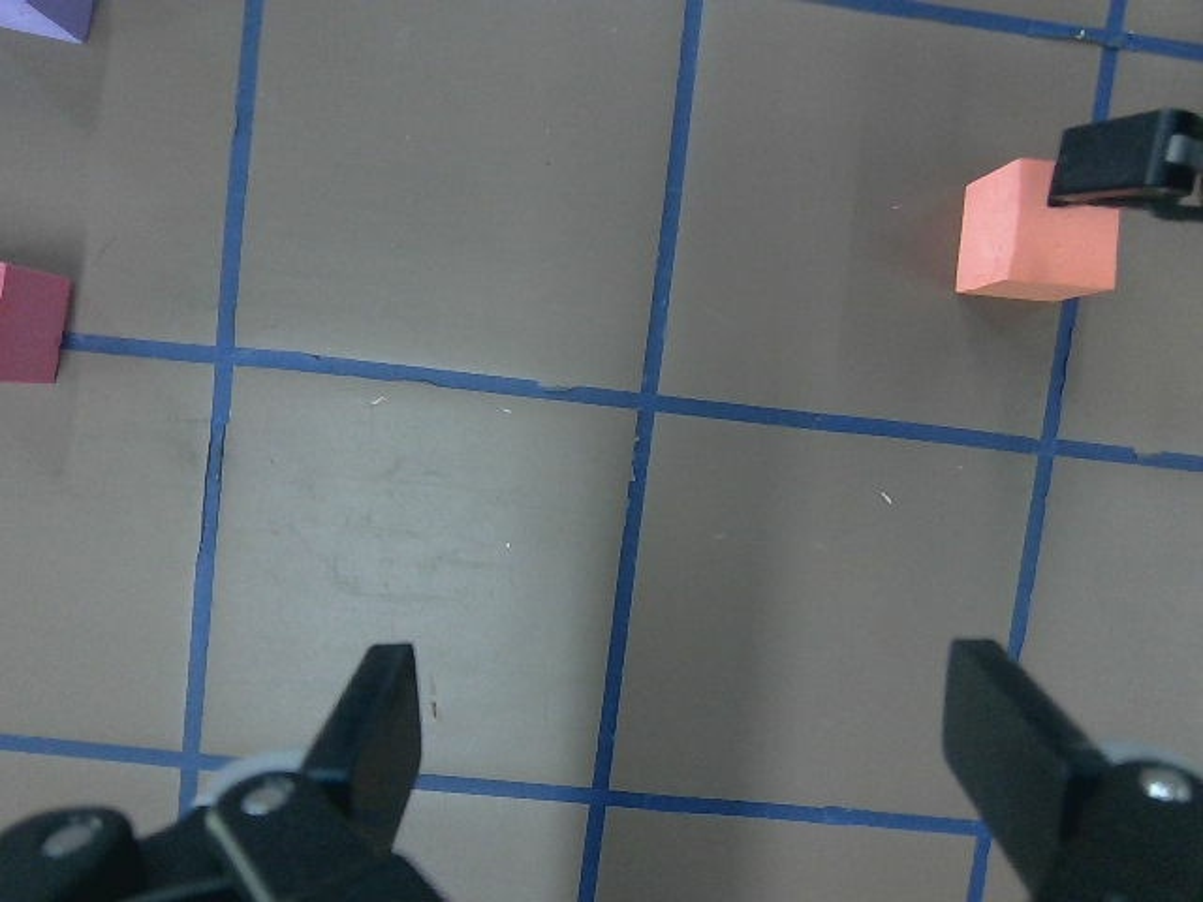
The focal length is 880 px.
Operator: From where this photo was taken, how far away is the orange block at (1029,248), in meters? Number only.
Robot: 0.45
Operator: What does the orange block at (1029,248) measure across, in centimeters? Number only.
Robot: 8
